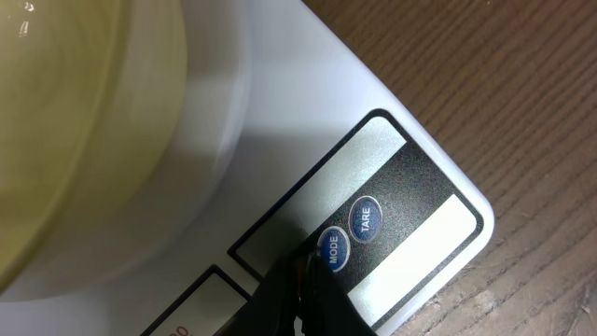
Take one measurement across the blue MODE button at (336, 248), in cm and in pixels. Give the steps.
True size ≈ 1.3 cm
Edges: (324, 231), (346, 262)
Apparent size = √((346 − 324)² + (262 − 231)²) = 38 px
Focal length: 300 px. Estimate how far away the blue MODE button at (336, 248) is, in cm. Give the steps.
Distance = focal length × true size / apparent size = 300 × 1.3 / 38 = 10.3 cm
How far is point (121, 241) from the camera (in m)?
0.089
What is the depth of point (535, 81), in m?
0.114
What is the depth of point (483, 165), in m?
0.115
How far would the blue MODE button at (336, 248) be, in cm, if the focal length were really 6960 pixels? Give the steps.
Distance = focal length × true size / apparent size = 6960 × 1.3 / 38 = 238.1 cm
